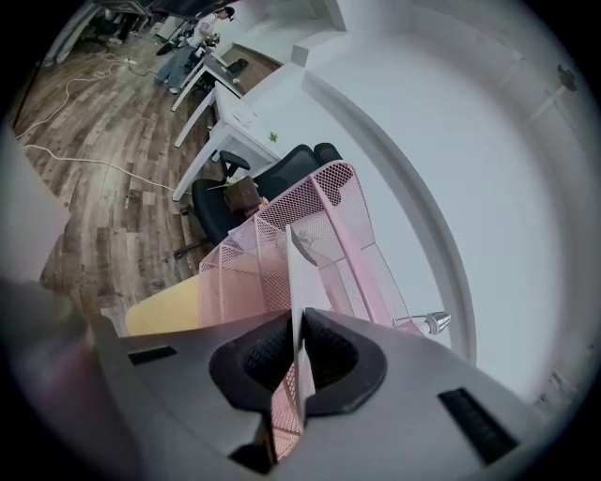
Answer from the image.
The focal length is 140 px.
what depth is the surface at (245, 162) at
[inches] 32.5 in
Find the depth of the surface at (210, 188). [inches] 27.4 in
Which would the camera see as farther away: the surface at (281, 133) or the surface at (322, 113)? the surface at (281, 133)
